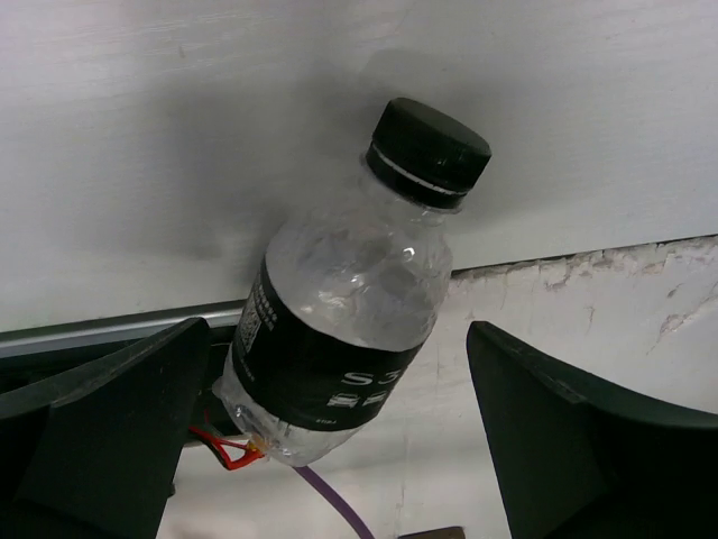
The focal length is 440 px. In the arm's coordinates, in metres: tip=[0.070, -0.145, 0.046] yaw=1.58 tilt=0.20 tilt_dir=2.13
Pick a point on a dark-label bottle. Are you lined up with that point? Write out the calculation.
Dark-label bottle: pixel (349, 326)
Spot straight below the gripper: (338, 326)
Gap right in the picture ≈ 0.001 m
Gap up in the picture ≈ 0.022 m
Picture right, in the arm's axes = (cos(yaw), sin(yaw)) = (cos(1.58), sin(1.58)) = (-0.009, 1.000)
Picture up, in the arm's axes = (-sin(yaw), cos(yaw)) = (-1.000, -0.009)
Move = gap right × picture right + gap up × picture up = 0.001 × (-0.009, 1.000) + 0.022 × (-1.000, -0.009) = (-0.022, 0.001) m
New position = tip + move = (0.070, -0.145) + (-0.022, 0.001) = (0.048, -0.144) m
Length of the move = √((-0.022)² + 0.001²) = 0.022 m
Lined up (within 0.02 m)? 0.022 ≥ 0.02, so no
